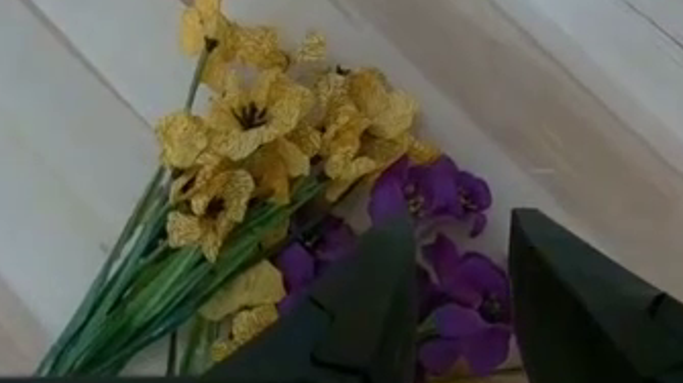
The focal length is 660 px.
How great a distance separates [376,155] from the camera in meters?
0.212

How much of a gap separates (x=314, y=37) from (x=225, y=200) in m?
0.058

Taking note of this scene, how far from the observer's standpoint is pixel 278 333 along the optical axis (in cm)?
6.8

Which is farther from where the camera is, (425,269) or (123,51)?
(123,51)

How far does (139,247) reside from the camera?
0.771 feet

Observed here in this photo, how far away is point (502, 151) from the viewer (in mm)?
225

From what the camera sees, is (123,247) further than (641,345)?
Yes

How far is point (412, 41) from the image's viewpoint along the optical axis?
229mm

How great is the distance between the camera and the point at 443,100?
22.8 cm

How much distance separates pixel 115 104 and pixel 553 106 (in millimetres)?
167

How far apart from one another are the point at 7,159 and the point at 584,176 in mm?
228

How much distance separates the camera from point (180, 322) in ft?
0.773

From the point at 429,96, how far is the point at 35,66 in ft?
0.527

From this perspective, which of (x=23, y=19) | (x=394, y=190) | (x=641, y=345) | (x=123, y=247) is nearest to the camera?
(x=641, y=345)

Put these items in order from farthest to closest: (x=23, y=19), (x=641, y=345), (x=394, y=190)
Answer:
1. (x=23, y=19)
2. (x=394, y=190)
3. (x=641, y=345)

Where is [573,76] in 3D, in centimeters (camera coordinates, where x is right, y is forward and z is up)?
(7.8, 21.4, 3.9)

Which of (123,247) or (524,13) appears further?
(123,247)

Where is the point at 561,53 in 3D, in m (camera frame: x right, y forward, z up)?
(0.074, 0.215, 0.046)

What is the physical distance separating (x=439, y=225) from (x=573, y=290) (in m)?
0.143

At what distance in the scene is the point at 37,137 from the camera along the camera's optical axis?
278 mm

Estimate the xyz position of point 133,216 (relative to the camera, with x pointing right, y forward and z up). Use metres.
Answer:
(-0.071, 0.237, -0.008)

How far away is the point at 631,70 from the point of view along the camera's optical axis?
209mm

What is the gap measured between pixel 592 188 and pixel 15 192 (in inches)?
8.93
